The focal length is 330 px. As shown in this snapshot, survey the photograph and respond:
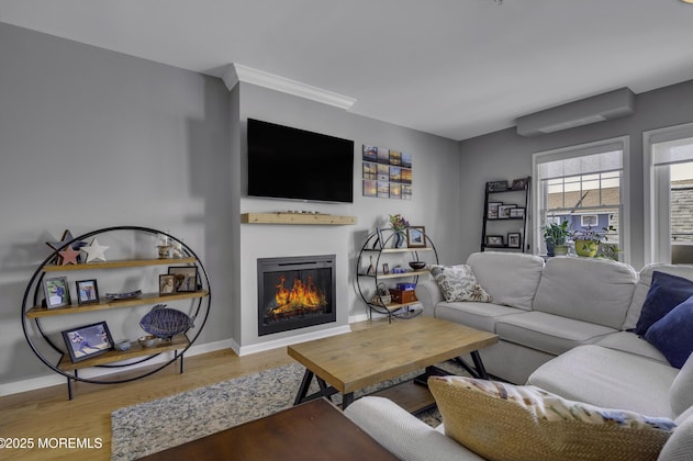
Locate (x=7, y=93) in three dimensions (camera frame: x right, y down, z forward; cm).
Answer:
(-241, -97, 233)

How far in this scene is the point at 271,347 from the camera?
3182mm

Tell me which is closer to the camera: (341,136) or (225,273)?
(225,273)

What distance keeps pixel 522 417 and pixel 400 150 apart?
4184 mm

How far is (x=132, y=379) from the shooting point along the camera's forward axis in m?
2.43

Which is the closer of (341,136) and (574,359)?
(574,359)

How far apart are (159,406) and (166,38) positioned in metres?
2.64

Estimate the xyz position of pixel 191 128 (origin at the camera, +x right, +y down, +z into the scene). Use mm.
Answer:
(-1427, -935, 3032)

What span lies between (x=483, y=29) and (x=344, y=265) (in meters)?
2.51

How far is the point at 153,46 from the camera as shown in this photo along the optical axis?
263cm

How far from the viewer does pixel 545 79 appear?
126 inches

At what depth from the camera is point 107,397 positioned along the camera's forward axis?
226cm

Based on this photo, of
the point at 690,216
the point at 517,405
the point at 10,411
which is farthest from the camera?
the point at 690,216

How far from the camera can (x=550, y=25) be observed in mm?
2372

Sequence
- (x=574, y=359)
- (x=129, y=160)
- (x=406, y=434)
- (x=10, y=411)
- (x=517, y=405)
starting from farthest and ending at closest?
1. (x=129, y=160)
2. (x=10, y=411)
3. (x=574, y=359)
4. (x=406, y=434)
5. (x=517, y=405)

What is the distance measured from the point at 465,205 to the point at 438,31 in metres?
3.25

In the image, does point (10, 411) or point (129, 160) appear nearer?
point (10, 411)

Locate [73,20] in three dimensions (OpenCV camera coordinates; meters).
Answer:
(-1.91, -1.47, 2.30)

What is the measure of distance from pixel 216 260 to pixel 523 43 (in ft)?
10.6

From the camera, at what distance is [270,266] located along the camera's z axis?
3.22 metres

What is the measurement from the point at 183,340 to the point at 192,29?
2399 millimetres

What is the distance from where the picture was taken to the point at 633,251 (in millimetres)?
3524

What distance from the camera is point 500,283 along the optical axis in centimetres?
306
